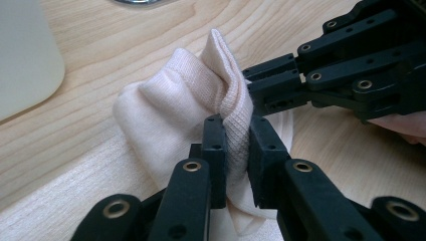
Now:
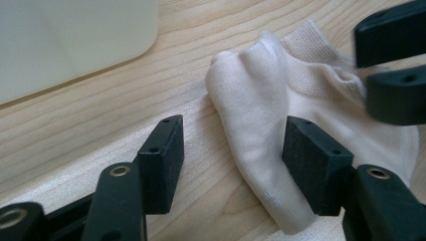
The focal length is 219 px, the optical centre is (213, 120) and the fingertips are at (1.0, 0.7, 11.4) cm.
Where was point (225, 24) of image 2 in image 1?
[144, 51]
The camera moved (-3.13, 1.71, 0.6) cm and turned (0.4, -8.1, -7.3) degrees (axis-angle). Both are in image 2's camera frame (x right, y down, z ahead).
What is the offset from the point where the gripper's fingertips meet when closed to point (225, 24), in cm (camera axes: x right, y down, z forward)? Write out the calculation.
In image 1: (144, 51)
Lens distortion: small
Without the rotation = (144, 51) rotated by (-0.4, 8.1, 7.3) degrees = (186, 49)
Disparity in x = 186 - 225 = -39 px
Pixels from centre = 186 - 213 = -27 px
Depth = (focal length * move right - pixels from centre * move ahead) / disparity = (219 * (-3.13) - (-27) * 0.6) / (-39) = (-685.47 - (-16.2)) / (-39) = -669.27 / (-39) = 17.2 cm
Right of the camera = (x - centre x) * depth / focal length = (225 - 213) * 17.2 / 219 = 0.9 cm
Down from the camera = (y - centre y) * depth / focal length = (24 - 120) * 17.2 / 219 = -7.5 cm
Offset = (right, down, depth) - fingertips = (0.9, -7.5, 17.2) - (1.0, 0.7, 11.4) = (-0.1, -8.2, 5.8) cm
Is that point where the fingertips would close? no
